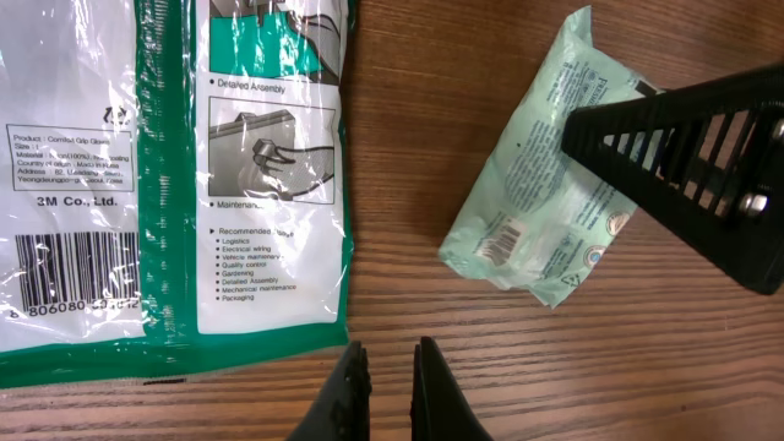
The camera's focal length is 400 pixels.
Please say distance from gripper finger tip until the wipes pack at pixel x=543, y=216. 123 mm.
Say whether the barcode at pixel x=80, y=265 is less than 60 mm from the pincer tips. No.
